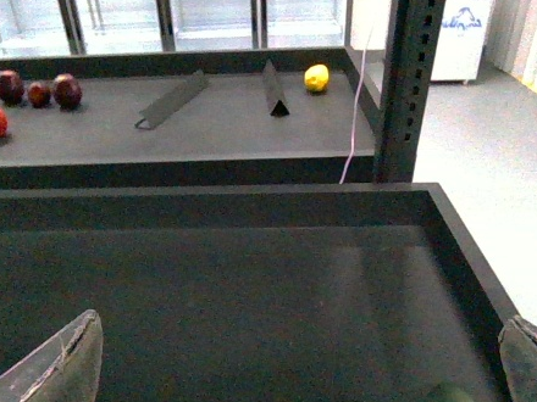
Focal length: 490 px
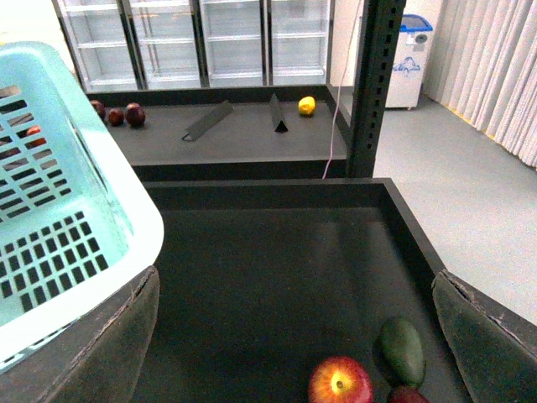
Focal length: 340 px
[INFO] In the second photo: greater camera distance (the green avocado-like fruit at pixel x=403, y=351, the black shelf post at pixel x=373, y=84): the black shelf post
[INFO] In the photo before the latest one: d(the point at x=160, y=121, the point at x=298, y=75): 50 cm
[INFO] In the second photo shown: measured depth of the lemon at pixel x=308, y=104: 133 cm
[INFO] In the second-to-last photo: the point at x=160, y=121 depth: 122 cm
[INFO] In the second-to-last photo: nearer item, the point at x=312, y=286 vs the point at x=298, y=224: the point at x=312, y=286
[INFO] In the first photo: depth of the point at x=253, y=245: 78 cm
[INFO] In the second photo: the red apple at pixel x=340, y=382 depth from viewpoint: 40 cm
